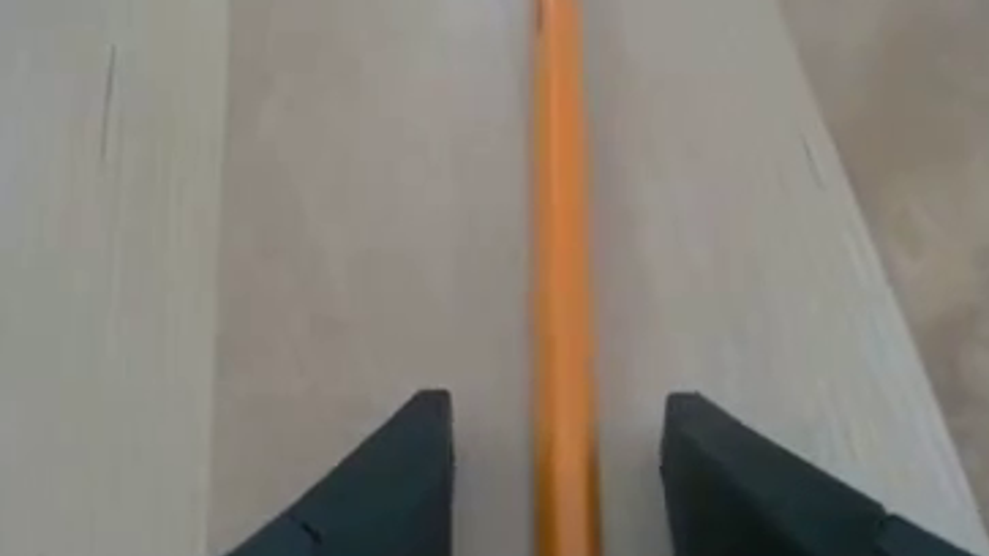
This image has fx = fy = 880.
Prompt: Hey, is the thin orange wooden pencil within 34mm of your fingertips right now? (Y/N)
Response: Y

